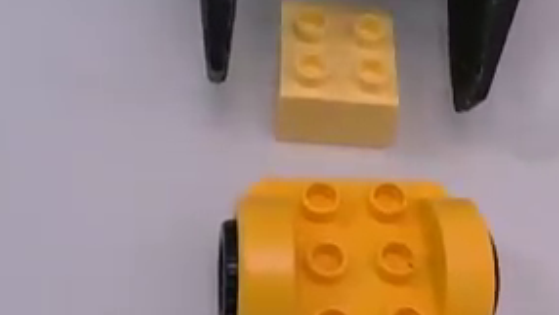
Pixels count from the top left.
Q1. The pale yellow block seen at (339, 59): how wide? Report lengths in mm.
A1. 31mm or so.

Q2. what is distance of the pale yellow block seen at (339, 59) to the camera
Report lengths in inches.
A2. The pale yellow block seen at (339, 59) sits about 8.3in away.

